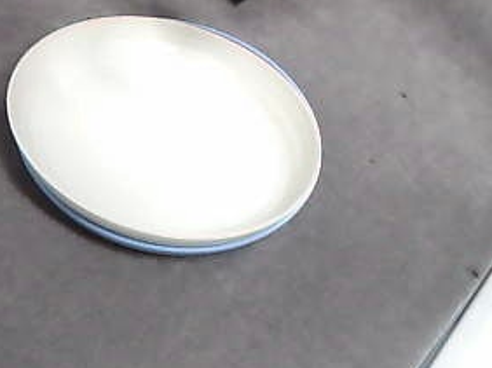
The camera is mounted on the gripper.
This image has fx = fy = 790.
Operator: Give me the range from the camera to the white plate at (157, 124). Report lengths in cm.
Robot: Approx. 53.5 centimeters
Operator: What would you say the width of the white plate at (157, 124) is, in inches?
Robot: Approx. 7.9 inches
